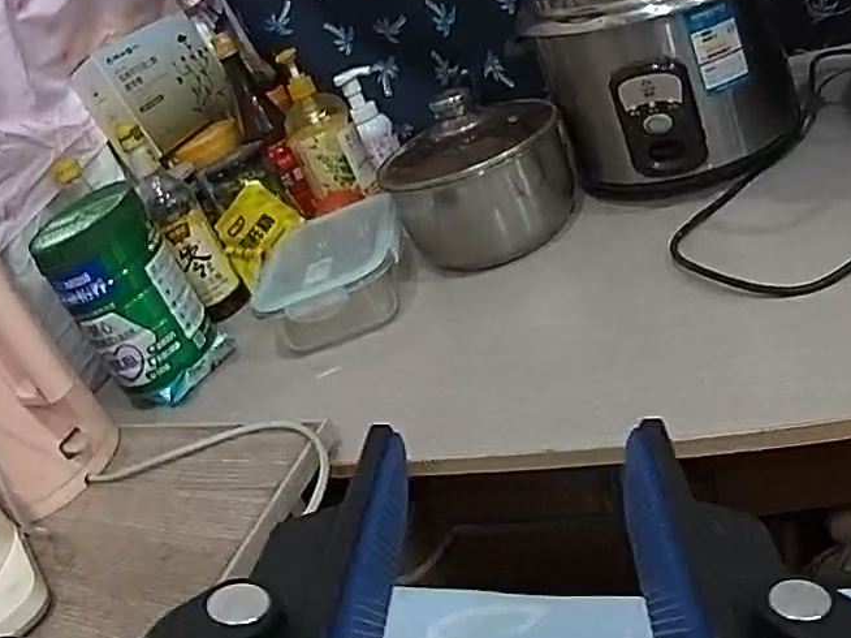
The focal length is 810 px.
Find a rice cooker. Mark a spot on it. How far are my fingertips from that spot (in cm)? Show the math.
Where the fingertips would meet: pixel (521, 474), depth ≈ 12.9 cm
Rice cooker: pixel (657, 54), depth ≈ 68.2 cm
Forward = object depth − fingertip depth = 68.2 − 12.9 = 55.3 cm
Right of the fingertips ≈ 12.3 cm
Down from the fingertips ≈ -20.8 cm
Distance = √(forward² + right² + down²) = √(55.3² + 12.3² + (-20.8)²) = 60.3 cm
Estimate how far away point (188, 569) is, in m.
0.481
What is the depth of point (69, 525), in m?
0.575
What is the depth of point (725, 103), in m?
0.703
